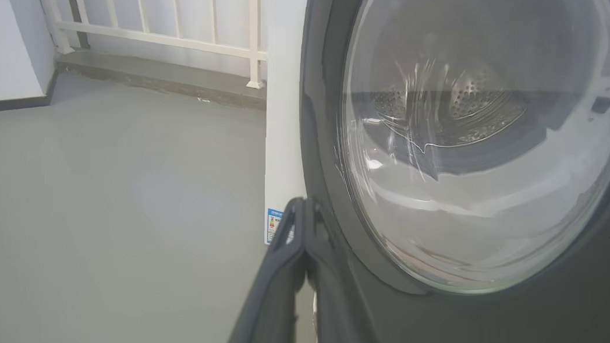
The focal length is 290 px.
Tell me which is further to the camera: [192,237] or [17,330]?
[192,237]

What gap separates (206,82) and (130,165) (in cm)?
54.8

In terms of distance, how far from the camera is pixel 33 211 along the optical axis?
2.170 ft

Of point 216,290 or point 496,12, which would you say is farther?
point 216,290

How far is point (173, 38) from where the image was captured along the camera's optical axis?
4.096 ft

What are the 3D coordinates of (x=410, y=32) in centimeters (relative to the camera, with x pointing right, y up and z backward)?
(14.5, 19.0, -37.9)

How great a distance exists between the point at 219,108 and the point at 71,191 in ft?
2.06

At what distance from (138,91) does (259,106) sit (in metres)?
0.56

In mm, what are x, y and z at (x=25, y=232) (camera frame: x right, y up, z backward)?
(-595, -131, -611)

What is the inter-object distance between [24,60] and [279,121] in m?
1.12

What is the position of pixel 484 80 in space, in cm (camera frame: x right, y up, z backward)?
(26.7, 13.6, -40.9)

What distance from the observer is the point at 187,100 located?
4.121 ft

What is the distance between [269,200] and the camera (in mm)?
576

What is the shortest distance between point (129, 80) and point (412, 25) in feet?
4.34

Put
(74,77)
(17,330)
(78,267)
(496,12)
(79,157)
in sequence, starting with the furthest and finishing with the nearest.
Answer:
(74,77) → (79,157) → (78,267) → (17,330) → (496,12)

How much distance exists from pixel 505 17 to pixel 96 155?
103.7 centimetres

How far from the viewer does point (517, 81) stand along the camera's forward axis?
39.8cm

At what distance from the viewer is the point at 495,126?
427 mm

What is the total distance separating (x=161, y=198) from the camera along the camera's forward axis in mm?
754

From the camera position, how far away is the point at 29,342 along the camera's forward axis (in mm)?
447

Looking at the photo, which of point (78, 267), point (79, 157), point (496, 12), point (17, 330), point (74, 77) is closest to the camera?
point (496, 12)

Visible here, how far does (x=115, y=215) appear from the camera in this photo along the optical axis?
68.8 centimetres

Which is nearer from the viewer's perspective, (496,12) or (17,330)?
(496,12)
